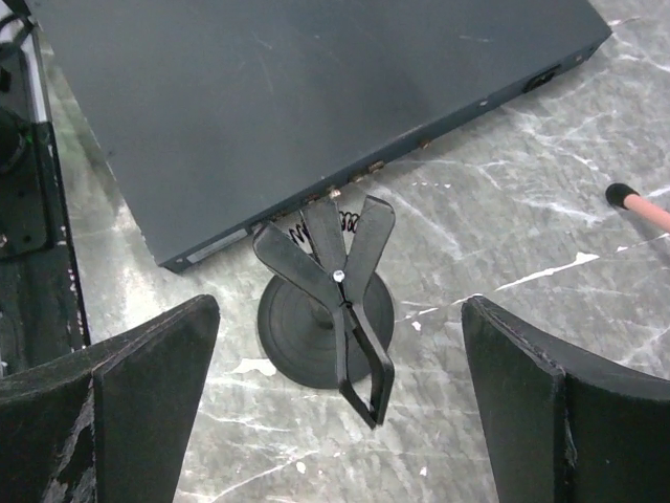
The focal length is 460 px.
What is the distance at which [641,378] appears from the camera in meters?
0.076

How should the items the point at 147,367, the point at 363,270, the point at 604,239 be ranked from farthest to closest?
the point at 604,239 → the point at 363,270 → the point at 147,367

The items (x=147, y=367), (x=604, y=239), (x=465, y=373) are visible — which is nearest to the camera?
(x=147, y=367)

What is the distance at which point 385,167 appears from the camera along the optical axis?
1.340 ft

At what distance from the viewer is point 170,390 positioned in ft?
0.381

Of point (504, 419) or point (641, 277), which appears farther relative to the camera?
point (641, 277)

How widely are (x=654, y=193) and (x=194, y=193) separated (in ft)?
1.347

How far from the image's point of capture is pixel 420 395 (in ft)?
1.189

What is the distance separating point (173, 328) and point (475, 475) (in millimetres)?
316

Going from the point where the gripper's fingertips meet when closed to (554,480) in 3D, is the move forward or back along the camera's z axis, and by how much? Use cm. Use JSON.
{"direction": "back", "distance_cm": 6.9}

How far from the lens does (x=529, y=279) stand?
386mm

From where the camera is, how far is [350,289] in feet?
0.507

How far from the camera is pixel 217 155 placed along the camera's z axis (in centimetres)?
36.2

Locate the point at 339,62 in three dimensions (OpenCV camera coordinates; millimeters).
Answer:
(4, -160, 383)

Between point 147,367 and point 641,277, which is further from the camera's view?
point 641,277

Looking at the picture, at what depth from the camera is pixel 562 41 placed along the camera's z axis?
0.392 metres

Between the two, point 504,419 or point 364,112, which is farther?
point 364,112

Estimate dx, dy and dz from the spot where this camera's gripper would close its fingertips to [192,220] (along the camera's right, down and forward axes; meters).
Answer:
(-0.109, -0.041, 0.199)

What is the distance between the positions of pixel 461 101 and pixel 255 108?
17.1cm

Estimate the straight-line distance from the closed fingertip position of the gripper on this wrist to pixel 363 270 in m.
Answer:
0.016

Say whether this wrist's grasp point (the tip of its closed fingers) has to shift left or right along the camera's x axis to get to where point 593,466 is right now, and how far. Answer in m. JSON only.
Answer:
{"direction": "right", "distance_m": 0.038}

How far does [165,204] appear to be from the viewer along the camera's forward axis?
35.1cm

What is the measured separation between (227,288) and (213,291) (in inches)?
0.48

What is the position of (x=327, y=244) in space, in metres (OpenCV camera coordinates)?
(-0.003, -0.002, 0.160)

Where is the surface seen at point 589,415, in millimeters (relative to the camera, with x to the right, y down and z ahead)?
(39, 25, 68)

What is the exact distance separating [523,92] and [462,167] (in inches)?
3.74

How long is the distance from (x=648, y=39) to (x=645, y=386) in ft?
1.716
